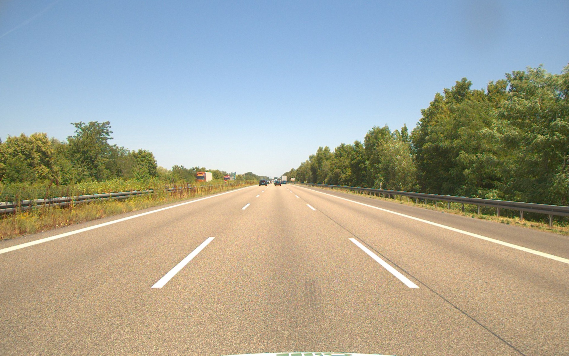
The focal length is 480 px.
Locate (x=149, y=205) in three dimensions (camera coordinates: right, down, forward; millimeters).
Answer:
(-7384, 1541, 25235)

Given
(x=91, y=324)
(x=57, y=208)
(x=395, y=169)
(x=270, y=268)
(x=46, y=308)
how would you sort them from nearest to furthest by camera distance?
(x=91, y=324)
(x=46, y=308)
(x=270, y=268)
(x=57, y=208)
(x=395, y=169)

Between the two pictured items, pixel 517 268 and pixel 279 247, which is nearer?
pixel 517 268

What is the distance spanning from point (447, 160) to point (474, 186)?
5.31 meters

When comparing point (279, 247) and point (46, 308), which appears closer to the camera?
point (46, 308)

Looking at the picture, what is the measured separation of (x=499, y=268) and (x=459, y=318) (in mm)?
3915

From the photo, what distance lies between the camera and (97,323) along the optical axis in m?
5.21

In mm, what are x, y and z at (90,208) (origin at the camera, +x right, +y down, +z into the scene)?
(-7892, 1271, 19010)

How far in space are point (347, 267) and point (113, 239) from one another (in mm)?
6642

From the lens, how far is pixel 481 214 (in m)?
22.9

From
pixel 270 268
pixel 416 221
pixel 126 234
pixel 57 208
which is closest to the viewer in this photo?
pixel 270 268

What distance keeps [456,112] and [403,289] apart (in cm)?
3041

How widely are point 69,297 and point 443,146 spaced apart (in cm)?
3186

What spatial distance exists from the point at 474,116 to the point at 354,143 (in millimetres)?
44744

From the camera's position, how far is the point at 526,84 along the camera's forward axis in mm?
22917

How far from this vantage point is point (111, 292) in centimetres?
658

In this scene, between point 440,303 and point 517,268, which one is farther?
point 517,268

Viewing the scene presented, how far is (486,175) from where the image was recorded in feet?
103

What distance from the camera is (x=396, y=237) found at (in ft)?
44.1

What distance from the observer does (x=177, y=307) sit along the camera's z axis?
582 centimetres

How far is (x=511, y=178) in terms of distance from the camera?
25226mm

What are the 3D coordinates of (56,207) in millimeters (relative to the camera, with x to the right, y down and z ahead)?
(-8094, 1061, 16642)

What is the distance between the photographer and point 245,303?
6061 mm
